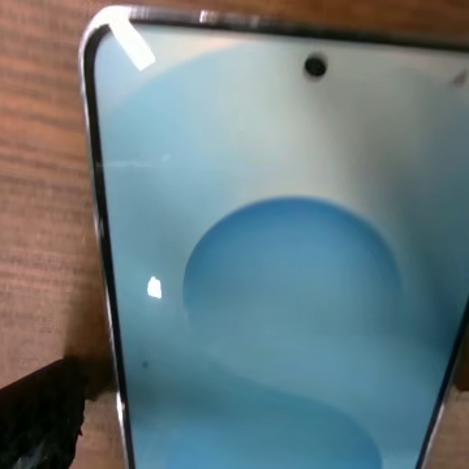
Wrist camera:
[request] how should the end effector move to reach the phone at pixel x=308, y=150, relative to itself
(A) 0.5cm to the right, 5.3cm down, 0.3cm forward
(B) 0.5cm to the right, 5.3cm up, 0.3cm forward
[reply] (B) 0.5cm to the right, 5.3cm up, 0.3cm forward
